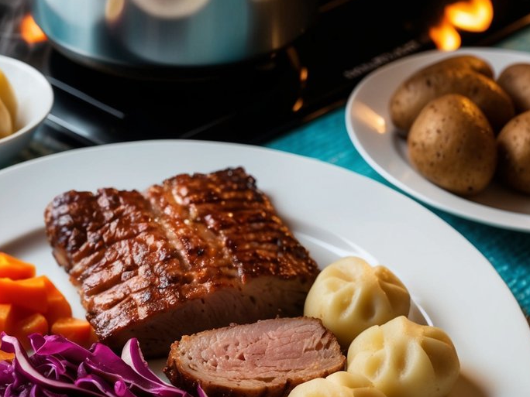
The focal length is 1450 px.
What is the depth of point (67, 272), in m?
0.76
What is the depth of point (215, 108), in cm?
88.6
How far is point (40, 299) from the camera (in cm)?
71.7
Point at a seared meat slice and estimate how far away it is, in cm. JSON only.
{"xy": [178, 257], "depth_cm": 74.6}
